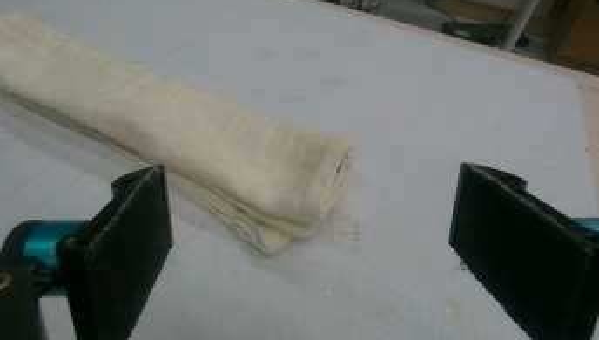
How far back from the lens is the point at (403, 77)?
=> 33.7 cm
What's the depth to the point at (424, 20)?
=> 234.1 cm
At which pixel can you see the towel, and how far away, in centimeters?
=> (147, 121), 20.2 cm
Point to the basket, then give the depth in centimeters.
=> can't see any basket
